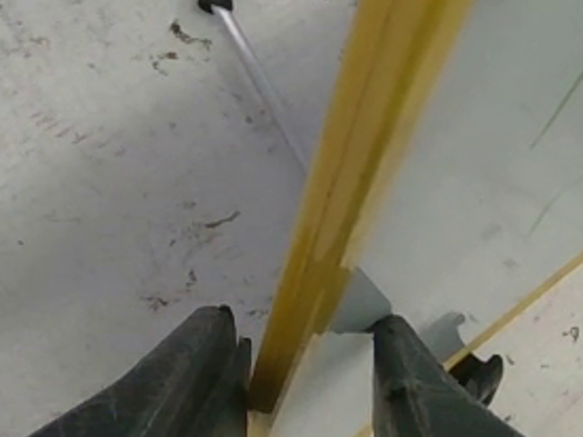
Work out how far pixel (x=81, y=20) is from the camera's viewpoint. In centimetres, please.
Estimated at 27.9 centimetres.

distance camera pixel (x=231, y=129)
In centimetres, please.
Roughly 29.7 centimetres.

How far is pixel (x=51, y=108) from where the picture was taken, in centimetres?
I'd estimate 27.3 centimetres.

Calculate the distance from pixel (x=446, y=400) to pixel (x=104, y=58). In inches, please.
It comes to 8.1 inches.

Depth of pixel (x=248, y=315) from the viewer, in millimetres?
The depth is 293 millimetres.

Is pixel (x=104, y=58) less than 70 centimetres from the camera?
yes

